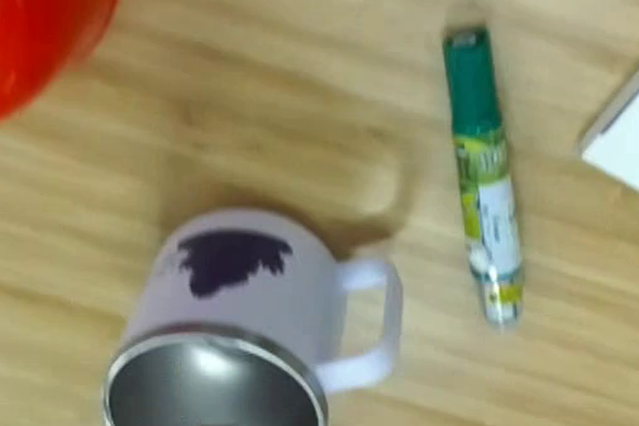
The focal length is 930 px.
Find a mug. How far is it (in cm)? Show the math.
Location: (229, 362)
Edge pixels: (135, 309), (328, 395)
Apparent size = sqrt((328 - 135)^2 + (395 - 309)^2) = 211 px
Physical size ≈ 8.4 cm
Distance from the camera = focal length * physical size / apparent size = 930 * 8.4 / 211 = 37.0 cm
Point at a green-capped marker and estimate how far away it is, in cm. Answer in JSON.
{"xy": [471, 81], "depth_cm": 34.5}
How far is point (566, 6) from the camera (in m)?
0.341
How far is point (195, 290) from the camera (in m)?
0.358
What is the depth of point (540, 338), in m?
0.448
